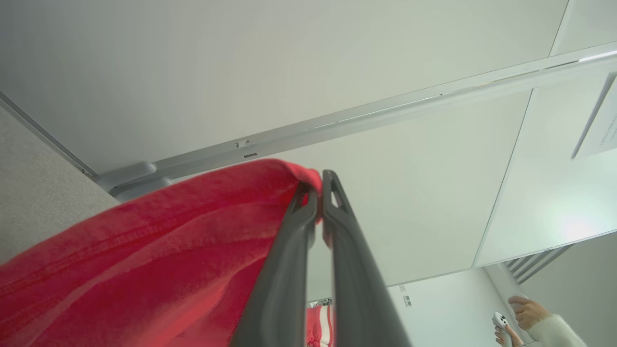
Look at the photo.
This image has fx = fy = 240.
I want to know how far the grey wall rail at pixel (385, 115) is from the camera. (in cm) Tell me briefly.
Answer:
About 58.5cm from the camera.
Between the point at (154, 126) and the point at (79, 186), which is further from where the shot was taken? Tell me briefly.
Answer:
The point at (154, 126), I'd say.
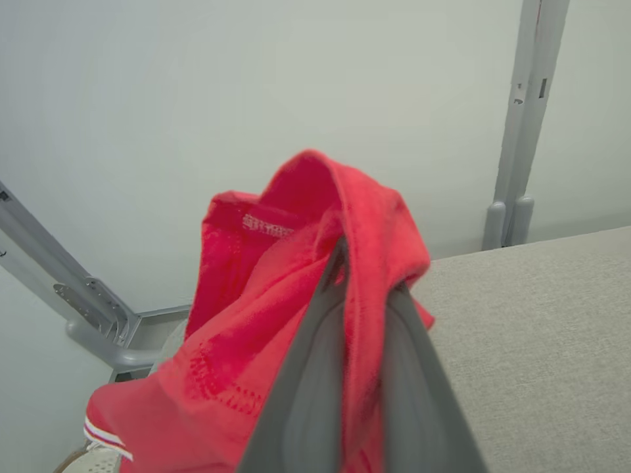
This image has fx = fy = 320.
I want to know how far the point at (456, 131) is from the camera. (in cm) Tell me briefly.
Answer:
About 58.3cm from the camera.
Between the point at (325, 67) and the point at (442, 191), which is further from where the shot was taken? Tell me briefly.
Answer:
The point at (442, 191), I'd say.
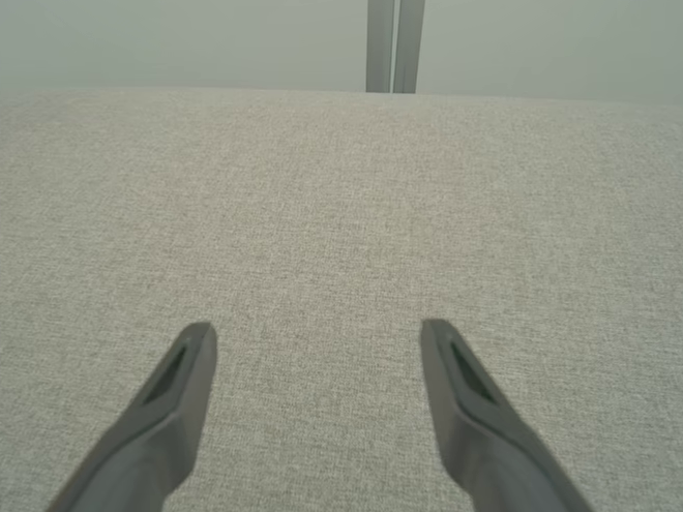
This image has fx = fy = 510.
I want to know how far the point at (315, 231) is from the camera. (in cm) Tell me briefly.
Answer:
About 30.2cm from the camera.
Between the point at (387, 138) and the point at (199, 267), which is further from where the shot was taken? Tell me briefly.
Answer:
The point at (387, 138), I'd say.
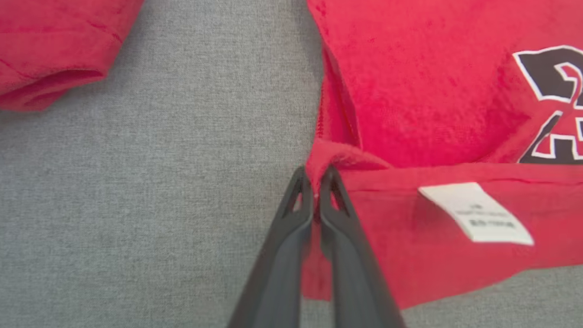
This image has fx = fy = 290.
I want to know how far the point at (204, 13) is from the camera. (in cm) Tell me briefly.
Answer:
About 18.6cm from the camera.
